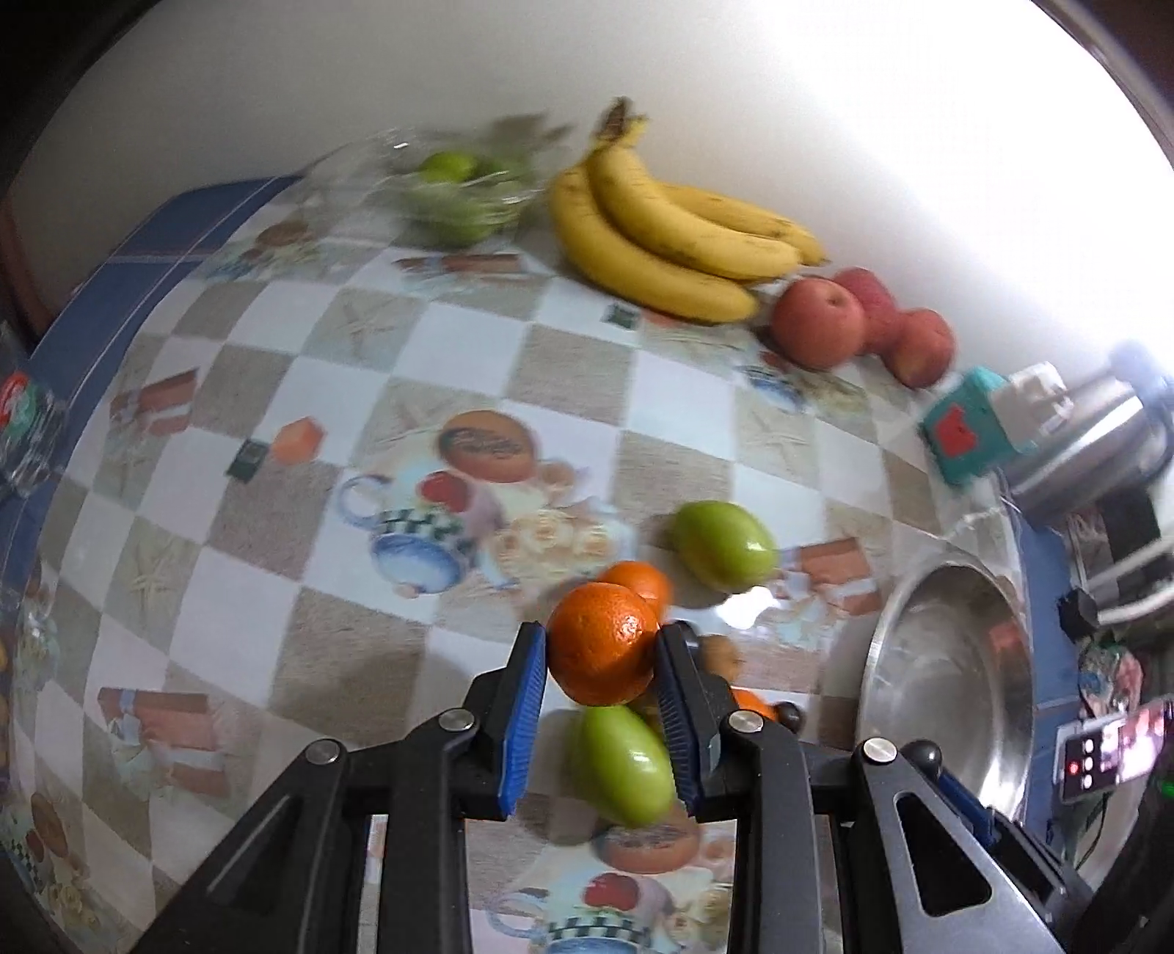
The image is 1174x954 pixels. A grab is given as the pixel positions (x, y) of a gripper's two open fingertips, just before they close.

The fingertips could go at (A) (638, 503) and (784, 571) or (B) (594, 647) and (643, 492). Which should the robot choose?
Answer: A

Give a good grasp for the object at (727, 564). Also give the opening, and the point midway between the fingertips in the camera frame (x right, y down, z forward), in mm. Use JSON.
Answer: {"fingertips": [[694, 628], [723, 490]], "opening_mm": 78, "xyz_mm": [58, 19, 219]}

